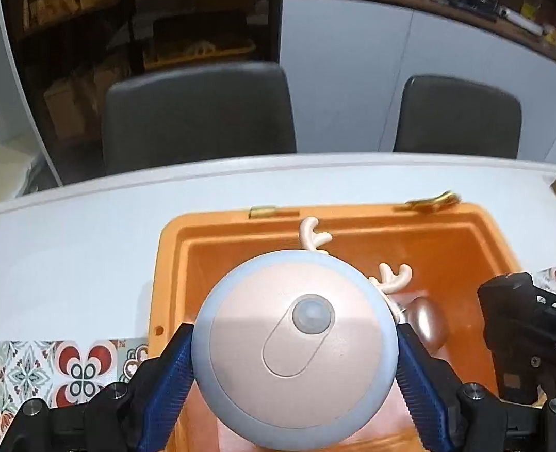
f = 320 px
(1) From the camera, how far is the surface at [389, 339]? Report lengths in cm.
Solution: 9.4cm
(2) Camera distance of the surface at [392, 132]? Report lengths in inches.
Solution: 41.8in
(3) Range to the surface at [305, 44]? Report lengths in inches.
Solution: 30.9in
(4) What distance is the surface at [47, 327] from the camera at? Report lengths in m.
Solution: 0.316m
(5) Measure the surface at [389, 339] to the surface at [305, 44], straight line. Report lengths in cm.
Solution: 88.3cm
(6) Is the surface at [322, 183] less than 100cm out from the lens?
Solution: Yes
